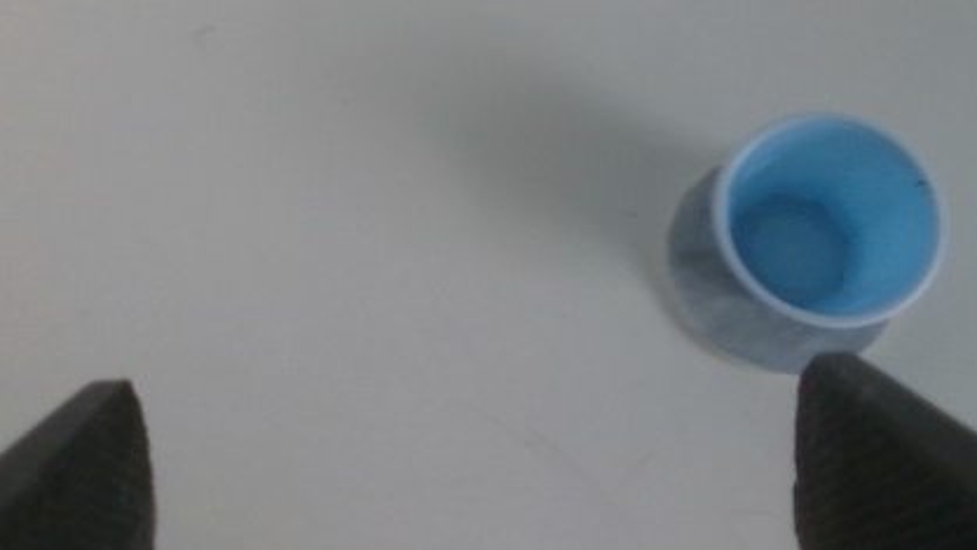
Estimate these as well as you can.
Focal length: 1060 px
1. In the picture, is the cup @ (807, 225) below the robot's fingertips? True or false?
false
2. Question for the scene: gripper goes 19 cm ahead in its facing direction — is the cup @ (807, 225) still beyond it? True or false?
true
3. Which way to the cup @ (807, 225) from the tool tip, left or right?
right
